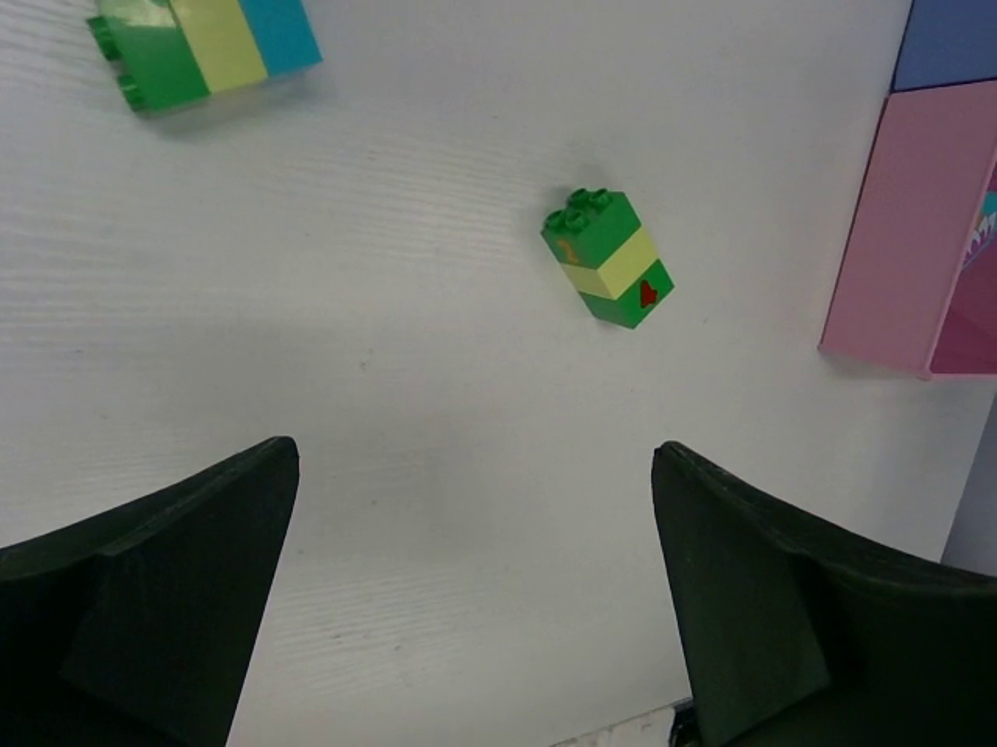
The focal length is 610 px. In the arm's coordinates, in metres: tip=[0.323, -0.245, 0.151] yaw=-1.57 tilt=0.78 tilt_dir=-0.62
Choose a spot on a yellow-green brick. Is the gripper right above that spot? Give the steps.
Yellow-green brick: pixel (215, 30)
Going straight down, the gripper lands at: (326, 349)
Offset right in the image ≈ -0.036 m
Offset up in the image ≈ 0.110 m
Image right, in the arm's axes = (cos(yaw), sin(yaw)) = (cos(-1.57), sin(-1.57)) = (0.001, -1.000)
Image up, in the arm's axes = (-sin(yaw), cos(yaw)) = (1.000, 0.001)
Move = offset right × image right + offset up × image up = -0.036 × (0.001, -1.000) + 0.110 × (1.000, 0.001) = (0.110, 0.036) m
Goal = tip + move = (0.323, -0.245) + (0.110, 0.036) = (0.433, -0.209) m
Distance to move = √(0.110² + 0.036²) = 0.116 m
Lined up (within 0.02 m)? 0.116 ≥ 0.02, so no
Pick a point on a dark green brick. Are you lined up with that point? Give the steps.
Dark green brick: pixel (597, 221)
Going straight down, the gripper lands at: (326, 349)
Offset right in the image ≈ 0.113 m
Offset up in the image ≈ 0.053 m
Image right, in the arm's axes = (cos(yaw), sin(yaw)) = (cos(-1.57), sin(-1.57)) = (0.001, -1.000)
Image up, in the arm's axes = (-sin(yaw), cos(yaw)) = (1.000, 0.001)
Move = offset right × image right + offset up × image up = 0.113 × (0.001, -1.000) + 0.053 × (1.000, 0.001) = (0.053, -0.113) m
Goal = tip + move = (0.323, -0.245) + (0.053, -0.113) = (0.376, -0.358) m
Distance to move = √(0.053² + (-0.113)²) = 0.125 m
Lined up (within 0.02 m)? 0.125 ≥ 0.02, so no
